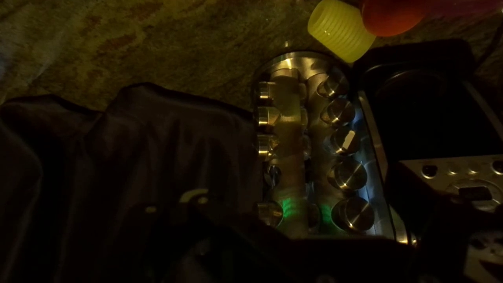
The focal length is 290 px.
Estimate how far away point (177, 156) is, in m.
0.68
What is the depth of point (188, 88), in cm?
61.3
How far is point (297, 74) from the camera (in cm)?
52.2
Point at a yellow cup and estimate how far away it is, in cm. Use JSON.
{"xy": [340, 30], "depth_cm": 41.9}
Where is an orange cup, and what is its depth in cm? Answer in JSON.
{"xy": [388, 15], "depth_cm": 35.5}
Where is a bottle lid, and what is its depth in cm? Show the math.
Location: (355, 214)
Endpoints: (334, 222), (372, 209)
Size in pixels = sqrt((372 - 334)^2 + (222 - 209)^2) = 40 px
True size ≈ 5.2 cm
Distance = focal length * true size / size in pixels = 290 * 5.2 / 40 = 37.7 cm
